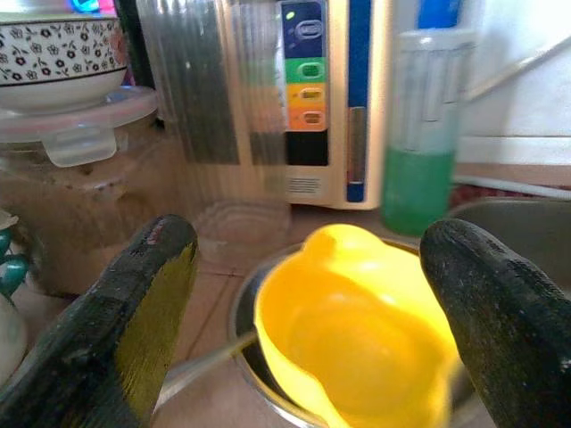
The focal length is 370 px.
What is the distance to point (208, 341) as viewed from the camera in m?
0.24

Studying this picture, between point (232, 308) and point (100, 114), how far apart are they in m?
0.15

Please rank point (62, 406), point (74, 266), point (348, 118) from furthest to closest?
point (348, 118) → point (74, 266) → point (62, 406)

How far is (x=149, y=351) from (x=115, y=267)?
18 millimetres

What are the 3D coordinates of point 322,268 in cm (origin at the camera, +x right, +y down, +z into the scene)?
(2.3, 3.6, 23.2)

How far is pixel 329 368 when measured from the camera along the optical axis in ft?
0.62

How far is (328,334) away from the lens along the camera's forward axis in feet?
0.68

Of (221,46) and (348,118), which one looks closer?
(221,46)

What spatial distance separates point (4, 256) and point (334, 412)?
0.23m

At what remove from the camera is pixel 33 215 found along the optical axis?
0.749ft

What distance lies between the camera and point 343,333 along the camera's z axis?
20.8cm

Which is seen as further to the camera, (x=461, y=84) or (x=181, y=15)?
(x=461, y=84)

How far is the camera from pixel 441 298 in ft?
0.30

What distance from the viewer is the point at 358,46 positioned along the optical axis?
10.71 inches

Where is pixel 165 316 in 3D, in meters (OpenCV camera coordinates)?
(-0.026, 0.022, 0.077)

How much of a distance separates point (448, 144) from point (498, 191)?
0.17 meters

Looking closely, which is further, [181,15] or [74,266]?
[74,266]

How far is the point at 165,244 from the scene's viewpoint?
0.08m

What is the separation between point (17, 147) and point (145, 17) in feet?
0.37

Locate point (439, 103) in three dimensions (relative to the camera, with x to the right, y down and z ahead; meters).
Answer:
(0.118, -0.085, 0.276)

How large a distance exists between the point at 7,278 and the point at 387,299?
0.24 metres

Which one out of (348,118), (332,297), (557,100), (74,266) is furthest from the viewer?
(557,100)

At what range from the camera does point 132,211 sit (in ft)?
0.79
